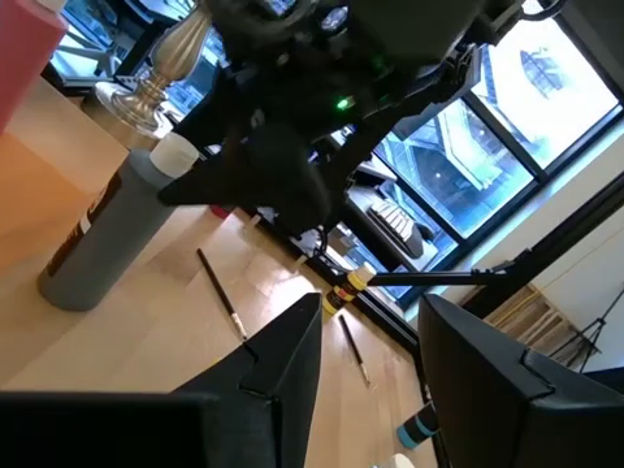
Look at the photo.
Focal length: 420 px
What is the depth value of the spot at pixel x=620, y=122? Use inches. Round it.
125 in from the camera.

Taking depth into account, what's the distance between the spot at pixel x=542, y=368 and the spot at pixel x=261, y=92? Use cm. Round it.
I get 26 cm.

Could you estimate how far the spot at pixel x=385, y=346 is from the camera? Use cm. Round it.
75 cm.

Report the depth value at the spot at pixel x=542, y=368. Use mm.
Approximately 65 mm.

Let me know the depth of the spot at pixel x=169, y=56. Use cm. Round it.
59 cm from the camera.

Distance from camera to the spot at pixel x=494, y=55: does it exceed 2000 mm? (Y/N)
Y.

